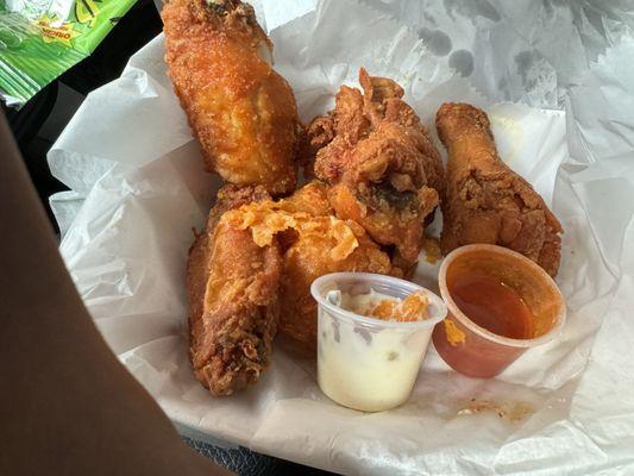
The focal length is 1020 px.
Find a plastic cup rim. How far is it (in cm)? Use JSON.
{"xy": [372, 320], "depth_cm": 35.4}
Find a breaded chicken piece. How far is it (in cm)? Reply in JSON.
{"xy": [232, 298], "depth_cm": 36.3}
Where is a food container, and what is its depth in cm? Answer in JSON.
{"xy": [370, 343], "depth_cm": 35.9}
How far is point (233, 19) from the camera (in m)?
0.418
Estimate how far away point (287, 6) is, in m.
0.465
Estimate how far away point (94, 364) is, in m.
0.209
